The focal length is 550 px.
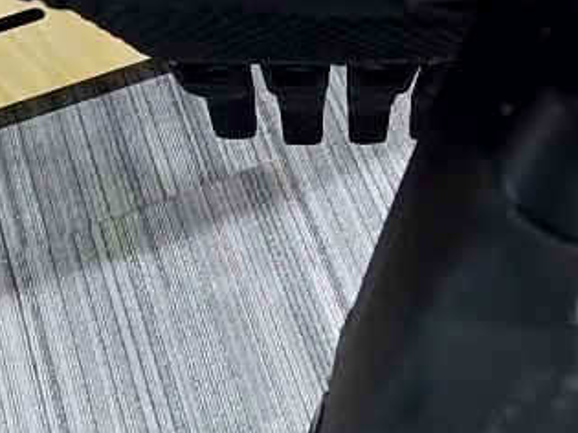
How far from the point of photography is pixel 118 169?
27.32 inches

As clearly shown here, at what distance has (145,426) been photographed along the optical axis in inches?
23.58

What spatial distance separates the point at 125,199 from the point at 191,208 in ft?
0.26

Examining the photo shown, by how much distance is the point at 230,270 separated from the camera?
0.64 meters

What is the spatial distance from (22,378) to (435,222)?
2.195 ft

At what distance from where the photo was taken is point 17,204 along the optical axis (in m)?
0.69

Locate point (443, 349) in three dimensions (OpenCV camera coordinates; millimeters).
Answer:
(15, 13, 52)

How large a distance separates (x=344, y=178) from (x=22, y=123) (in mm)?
403

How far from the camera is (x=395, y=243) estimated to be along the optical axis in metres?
0.06

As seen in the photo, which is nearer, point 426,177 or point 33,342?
point 426,177

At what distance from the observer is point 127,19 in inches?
2.57

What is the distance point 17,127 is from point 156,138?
173 mm

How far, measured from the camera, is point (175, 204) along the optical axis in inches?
26.50

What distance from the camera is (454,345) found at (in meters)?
0.05

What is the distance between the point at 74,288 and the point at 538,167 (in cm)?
66.7

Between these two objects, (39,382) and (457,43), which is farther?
(39,382)

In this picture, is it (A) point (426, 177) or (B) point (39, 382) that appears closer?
(A) point (426, 177)

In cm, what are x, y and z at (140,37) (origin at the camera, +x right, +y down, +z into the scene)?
(-1.8, -2.2, 7.1)

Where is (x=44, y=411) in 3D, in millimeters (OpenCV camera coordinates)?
(-253, 205, 614)

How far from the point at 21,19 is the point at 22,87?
101 millimetres

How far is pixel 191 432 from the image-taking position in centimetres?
59.2
